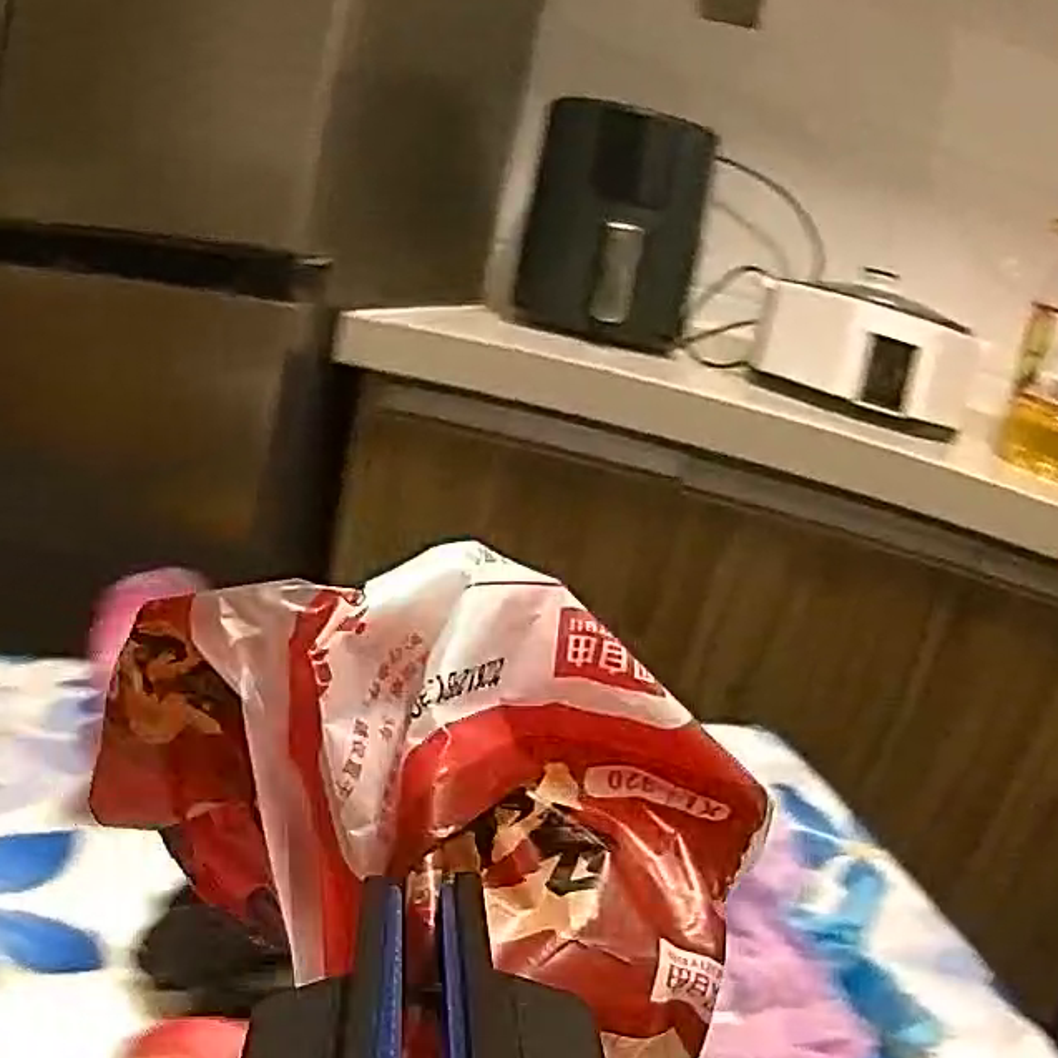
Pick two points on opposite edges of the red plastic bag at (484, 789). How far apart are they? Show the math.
True size ≈ 10.0 cm
Opposite edges: (114, 684), (745, 863)
Size in pixels = √((745 − 114)² + (863 − 684)²) = 656 px
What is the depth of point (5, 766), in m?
0.394
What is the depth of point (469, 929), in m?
0.106
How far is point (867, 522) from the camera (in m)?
0.861
